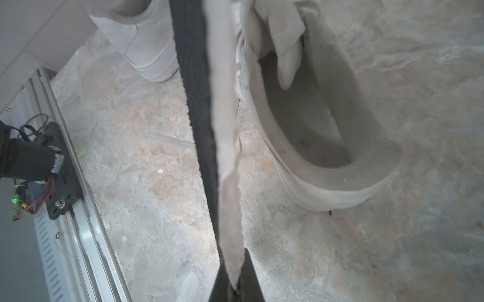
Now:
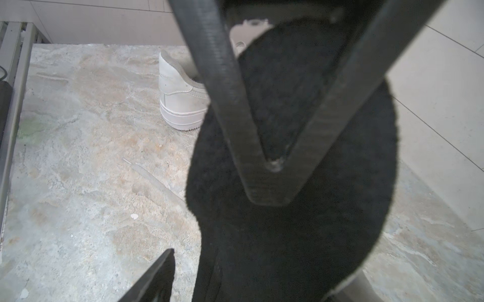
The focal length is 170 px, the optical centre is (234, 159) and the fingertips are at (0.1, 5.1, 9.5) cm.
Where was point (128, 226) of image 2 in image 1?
[159, 179]
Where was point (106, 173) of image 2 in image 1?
[130, 149]
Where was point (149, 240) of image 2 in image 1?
[177, 183]
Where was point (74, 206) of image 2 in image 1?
[123, 181]
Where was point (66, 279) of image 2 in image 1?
[139, 225]
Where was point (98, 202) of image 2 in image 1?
[135, 172]
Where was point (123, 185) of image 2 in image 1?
[144, 152]
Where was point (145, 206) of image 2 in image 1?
[164, 160]
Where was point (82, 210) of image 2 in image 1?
[128, 182]
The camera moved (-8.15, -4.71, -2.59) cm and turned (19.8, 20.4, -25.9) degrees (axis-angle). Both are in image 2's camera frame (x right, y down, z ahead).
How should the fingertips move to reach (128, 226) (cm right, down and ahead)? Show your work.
In image 1: (159, 179)
Lens distortion: small
Without the rotation = (159, 179) rotated by (-19.8, -20.4, 25.9) degrees = (41, 190)
Parallax in x = 41 - 128 = -87 px
Pixels from centre = 41 - 234 = -193 px
Depth = (focal length * move right - pixels from centre * move ahead) / parallax = (170 * (-8.15) - (-193) * (-2.59)) / (-87) = (-1385.5 - 499.87) / (-87) = -1885.37 / (-87) = 21.7 cm
Right of the camera: about -13.4 cm
Down from the camera: about 7.9 cm
Offset = (right, down, depth) - fingertips = (-13.4, 7.9, 21.7) - (0.1, 5.1, 9.5) = (-13.5, 2.8, 12.2) cm
Is that point where the fingertips would close? no
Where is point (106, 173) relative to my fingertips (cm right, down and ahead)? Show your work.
In image 1: (130, 149)
Lens distortion: small
Without the rotation = (130, 149) rotated by (-19.8, -20.4, 25.9) degrees = (30, 136)
Parallax in x = 30 - 106 = -76 px
Pixels from centre = 30 - 234 = -204 px
Depth = (focal length * move right - pixels from centre * move ahead) / parallax = (170 * (-8.15) - (-204) * (-2.59)) / (-76) = (-1385.5 - 528.36) / (-76) = -1913.86 / (-76) = 25.2 cm
Right of the camera: about -19.0 cm
Down from the camera: about 1.8 cm
Offset = (right, down, depth) - fingertips = (-19.0, 1.8, 25.2) - (0.1, 5.1, 9.5) = (-19.1, -3.3, 15.7) cm
Is that point where the fingertips would close? no
